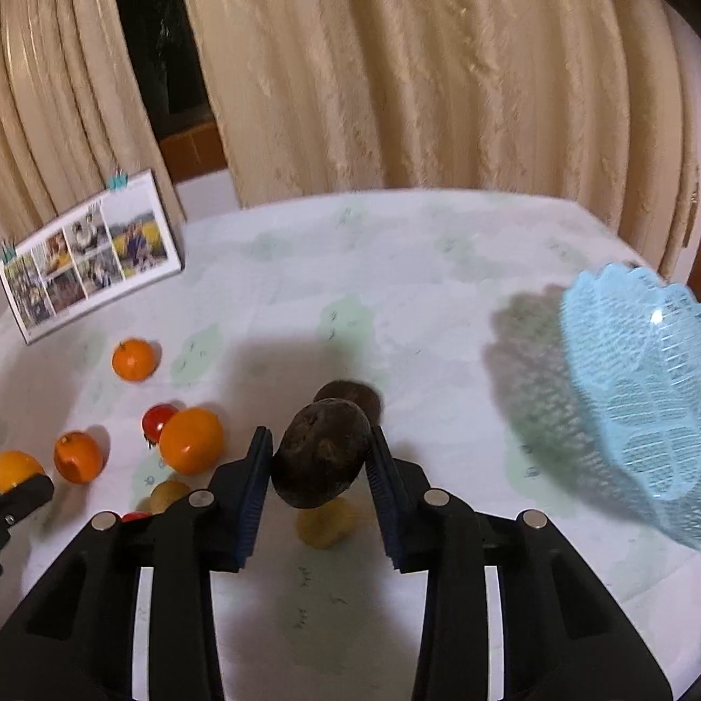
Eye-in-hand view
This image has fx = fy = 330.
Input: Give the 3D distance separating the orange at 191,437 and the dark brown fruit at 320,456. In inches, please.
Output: The distance is about 3.9 inches.
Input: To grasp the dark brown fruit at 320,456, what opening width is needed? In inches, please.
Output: Probably around 1.1 inches.
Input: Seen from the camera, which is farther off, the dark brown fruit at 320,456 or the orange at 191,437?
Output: The orange is more distant.
